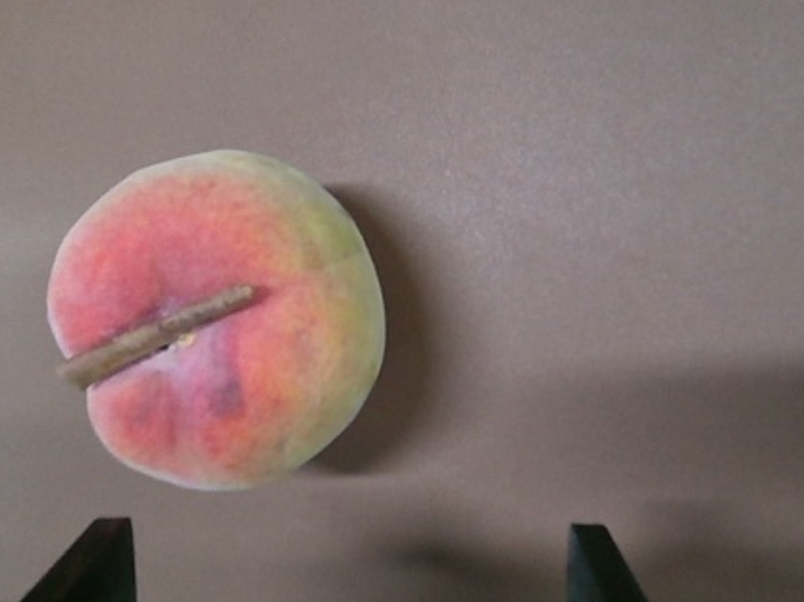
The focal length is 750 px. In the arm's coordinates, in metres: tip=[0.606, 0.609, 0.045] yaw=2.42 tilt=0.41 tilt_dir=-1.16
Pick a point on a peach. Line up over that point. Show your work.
Peach: pixel (220, 320)
Where the gripper would land: (427, 490)
Offset right in the picture ≈ -0.023 m
Offset up in the picture ≈ 0.049 m
Picture right, in the arm's axes = (cos(yaw), sin(yaw)) = (cos(2.42), sin(2.42)) = (-0.751, 0.661)
Picture up, in the arm's axes = (-sin(yaw), cos(yaw)) = (-0.661, -0.751)
Move = offset right · picture right + offset up · picture up = -0.023 · (-0.751, 0.661) + 0.049 · (-0.661, -0.751) = (-0.015, -0.052) m
New position = tip + move = (0.606, 0.609) + (-0.015, -0.052) = (0.591, 0.557) m
Length of the move = √((-0.015)² + (-0.052)²) = 0.054 m
Lined up before moving (within 0.02 m)? 0.054 ≥ 0.02, so no
